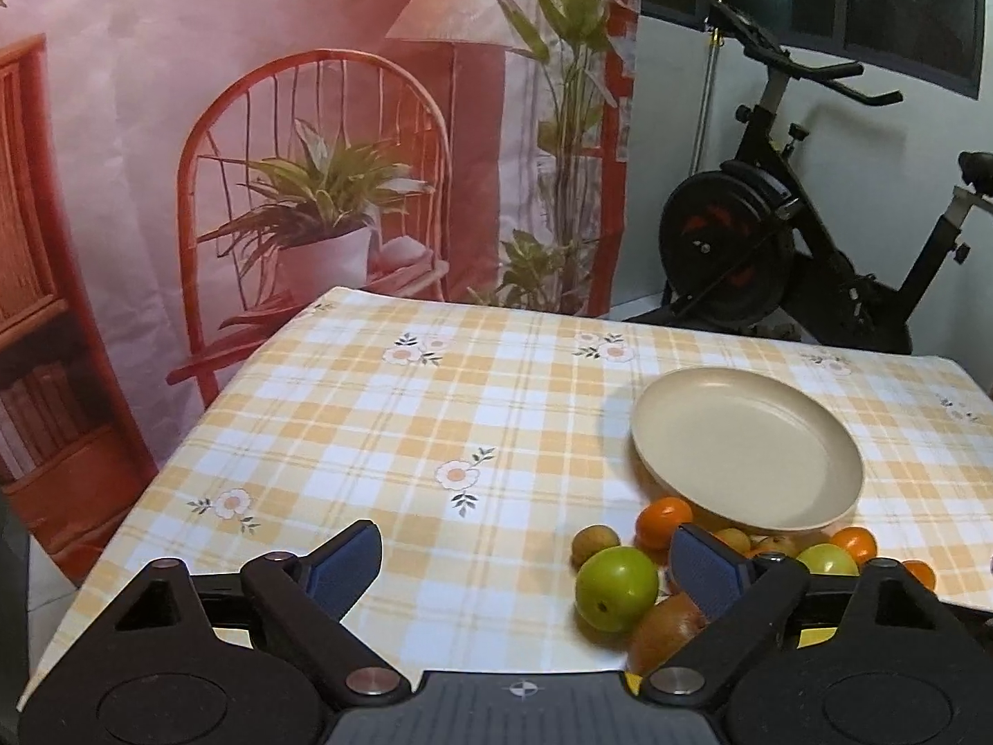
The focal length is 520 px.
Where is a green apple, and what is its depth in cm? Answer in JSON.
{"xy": [618, 579], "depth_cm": 25.1}
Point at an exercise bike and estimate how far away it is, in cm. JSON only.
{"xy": [730, 223], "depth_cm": 132.2}
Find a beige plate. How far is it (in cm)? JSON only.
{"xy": [738, 441], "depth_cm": 39.9}
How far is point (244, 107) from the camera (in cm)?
44.7
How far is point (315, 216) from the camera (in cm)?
59.2
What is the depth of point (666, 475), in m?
0.36
